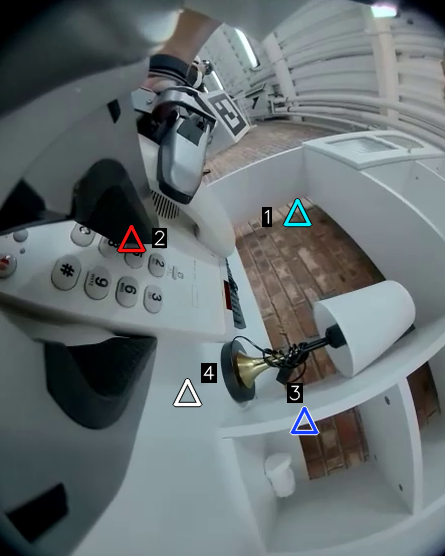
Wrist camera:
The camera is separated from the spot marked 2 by eight centimetres.
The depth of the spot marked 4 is sixteen centimetres.
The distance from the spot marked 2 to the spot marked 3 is twenty-five centimetres.
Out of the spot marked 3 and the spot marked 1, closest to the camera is the spot marked 3.
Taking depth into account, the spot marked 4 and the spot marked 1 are eighty-six centimetres apart.
